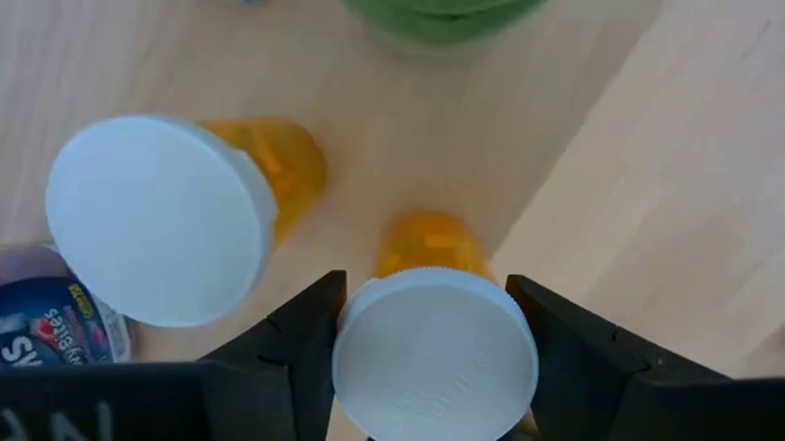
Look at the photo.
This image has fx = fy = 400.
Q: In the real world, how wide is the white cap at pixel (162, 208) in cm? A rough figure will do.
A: roughly 5 centimeters
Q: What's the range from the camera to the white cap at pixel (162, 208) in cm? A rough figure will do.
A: Estimated at 8 centimeters.
